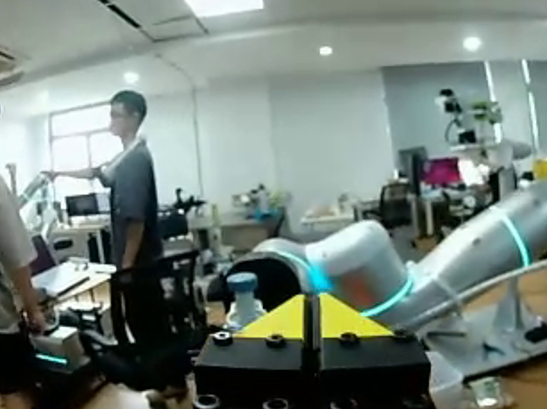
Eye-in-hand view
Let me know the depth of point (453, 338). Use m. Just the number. 1.98
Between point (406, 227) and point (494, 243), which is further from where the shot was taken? point (406, 227)
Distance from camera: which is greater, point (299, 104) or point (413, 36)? point (299, 104)
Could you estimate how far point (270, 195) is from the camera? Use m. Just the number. 3.89
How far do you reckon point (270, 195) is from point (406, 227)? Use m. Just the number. 1.84
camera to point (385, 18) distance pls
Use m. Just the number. 3.29
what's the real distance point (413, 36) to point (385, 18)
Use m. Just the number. 0.60
